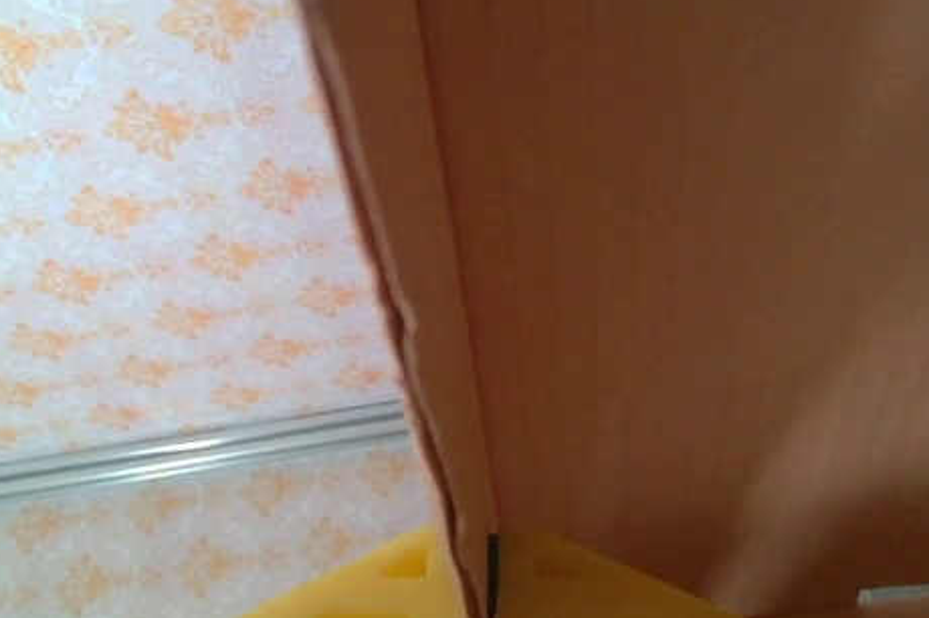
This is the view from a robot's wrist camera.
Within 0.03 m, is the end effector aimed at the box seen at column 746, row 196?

nope

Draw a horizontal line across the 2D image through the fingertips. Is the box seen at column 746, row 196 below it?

nope

